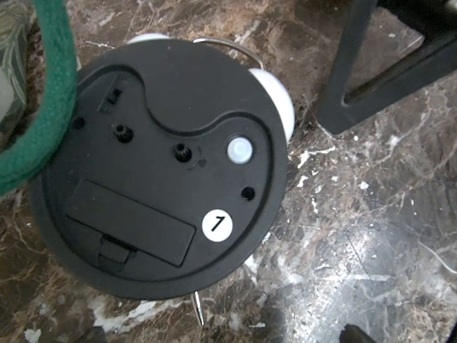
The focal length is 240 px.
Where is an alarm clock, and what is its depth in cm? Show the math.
Position in the image: (158, 170)
Edges: (71, 124), (275, 214)
Size in the image = sqrt((275 - 71)^2 + (214 - 124)^2) = 223 px
True size ≈ 10.2 cm
Distance from the camera = focal length * true size / size in the image = 240 * 10.2 / 223 = 11.0 cm
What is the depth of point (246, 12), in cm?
19.4
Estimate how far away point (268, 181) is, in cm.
10.5
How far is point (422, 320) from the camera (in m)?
0.144
